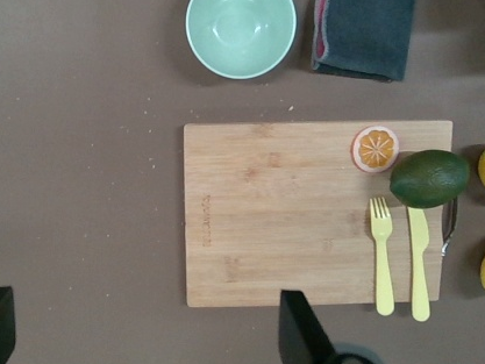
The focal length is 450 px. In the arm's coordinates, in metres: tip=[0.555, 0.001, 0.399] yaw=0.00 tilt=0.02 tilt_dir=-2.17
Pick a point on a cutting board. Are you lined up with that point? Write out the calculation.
Cutting board: pixel (277, 193)
Where the gripper would land: (172, 143)
Gap right in the image ≈ 0.129 m
Gap up in the image ≈ -0.063 m
Image right, in the arm's axes = (cos(yaw), sin(yaw)) = (cos(0.00), sin(0.00)) = (1.000, 0.000)
Image up, in the arm's axes = (-sin(yaw), cos(yaw)) = (0.000, 1.000)
Move = gap right × image right + gap up × image up = 0.129 × (1.000, 0.000) + (-0.063) × (0.000, 1.000) = (0.129, -0.063) m
Target = tip + move = (0.555, 0.001) + (0.129, -0.063) = (0.684, -0.062) m
Length of the move = √(0.129² + (-0.063)²) = 0.144 m
Lined up (within 0.02 m)? 0.144 ≥ 0.02, so no
